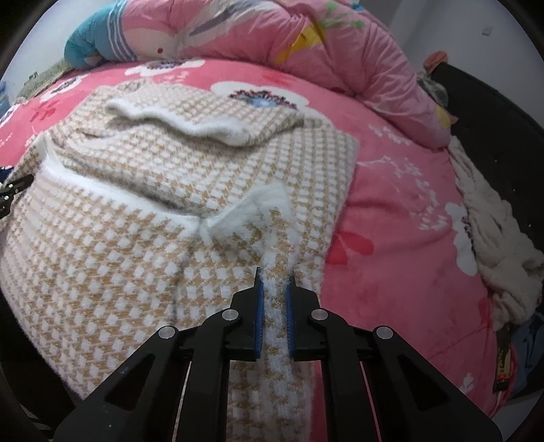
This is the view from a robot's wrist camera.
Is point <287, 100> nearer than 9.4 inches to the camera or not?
No.
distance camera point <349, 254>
~8 inches.
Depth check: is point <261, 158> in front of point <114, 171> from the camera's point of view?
No.
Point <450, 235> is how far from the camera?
~10 inches.
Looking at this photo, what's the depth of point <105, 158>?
~5 inches.
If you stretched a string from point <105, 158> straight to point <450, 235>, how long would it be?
~18 inches.
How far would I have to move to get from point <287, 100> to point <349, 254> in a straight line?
~12 inches.
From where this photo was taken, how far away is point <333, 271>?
~7 inches.
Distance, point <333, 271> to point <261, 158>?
~5 inches.
